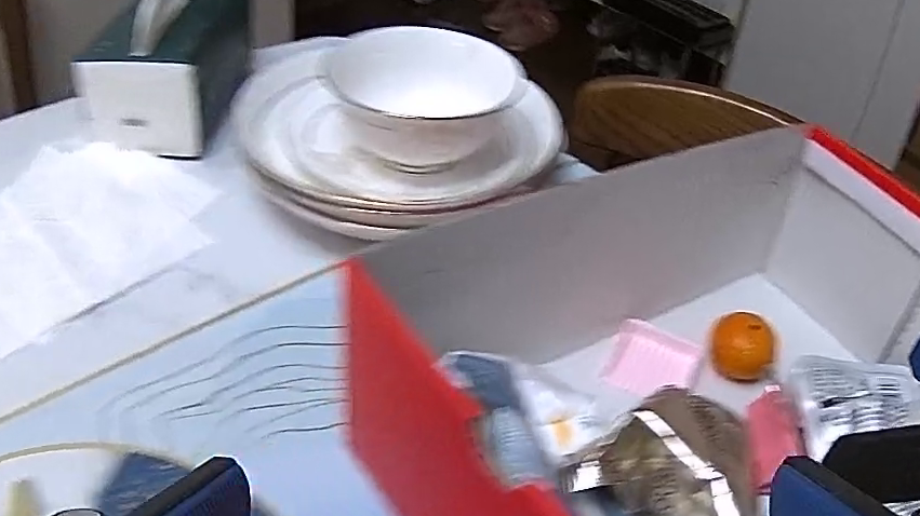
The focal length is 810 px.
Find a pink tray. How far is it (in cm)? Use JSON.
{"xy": [656, 357], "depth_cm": 42.3}
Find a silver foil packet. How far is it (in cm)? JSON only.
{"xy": [683, 471], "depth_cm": 30.5}
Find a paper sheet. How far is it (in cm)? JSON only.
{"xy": [67, 233], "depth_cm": 43.9}
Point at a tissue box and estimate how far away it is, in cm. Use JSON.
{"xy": [164, 71], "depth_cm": 47.3}
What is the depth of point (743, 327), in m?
0.410
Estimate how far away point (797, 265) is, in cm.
46.6
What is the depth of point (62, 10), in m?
1.076
